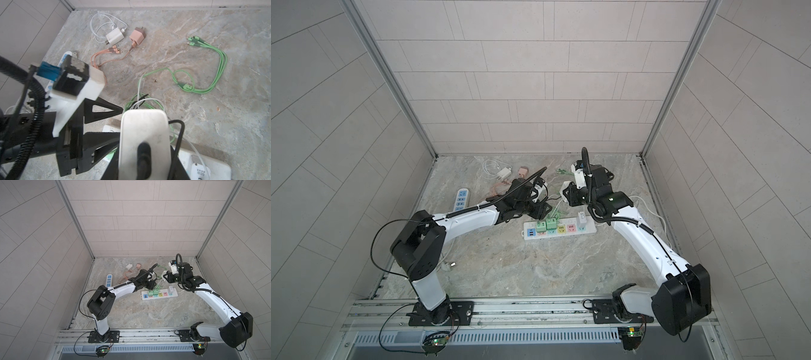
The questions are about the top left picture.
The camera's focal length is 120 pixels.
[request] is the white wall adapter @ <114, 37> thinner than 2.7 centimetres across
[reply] Nope
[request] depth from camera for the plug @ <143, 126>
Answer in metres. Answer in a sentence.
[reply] Seen from the camera, the plug @ <143, 126> lies at a depth of 0.076 metres.
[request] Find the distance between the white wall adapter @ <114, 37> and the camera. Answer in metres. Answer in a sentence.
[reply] The camera is separated from the white wall adapter @ <114, 37> by 0.437 metres.
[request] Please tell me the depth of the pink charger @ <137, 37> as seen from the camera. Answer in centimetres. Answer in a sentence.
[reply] The estimated depth of the pink charger @ <137, 37> from the camera is 40.4 centimetres.
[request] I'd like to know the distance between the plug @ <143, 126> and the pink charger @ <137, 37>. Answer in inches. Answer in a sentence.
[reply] The real-world distance between the plug @ <143, 126> and the pink charger @ <137, 37> is approximately 14.9 inches.
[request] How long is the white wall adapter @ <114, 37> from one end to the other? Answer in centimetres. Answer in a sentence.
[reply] The overall length of the white wall adapter @ <114, 37> works out to 7.9 centimetres.
